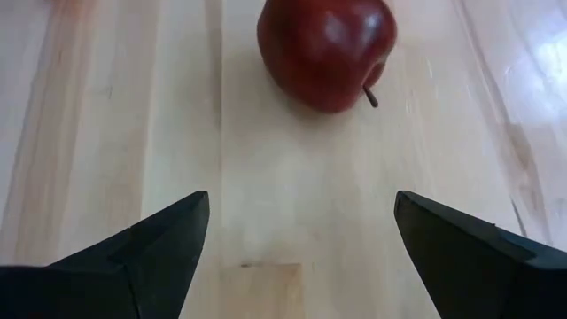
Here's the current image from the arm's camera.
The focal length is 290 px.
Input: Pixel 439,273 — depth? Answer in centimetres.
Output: Looks like 8.3 centimetres.
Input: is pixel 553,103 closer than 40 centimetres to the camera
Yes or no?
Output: yes
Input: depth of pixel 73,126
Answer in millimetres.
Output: About 180 millimetres from the camera.
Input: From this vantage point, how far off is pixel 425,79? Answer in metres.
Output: Maybe 0.200 metres.
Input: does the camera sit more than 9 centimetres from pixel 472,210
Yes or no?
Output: yes
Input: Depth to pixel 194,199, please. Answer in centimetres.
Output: About 9.6 centimetres.
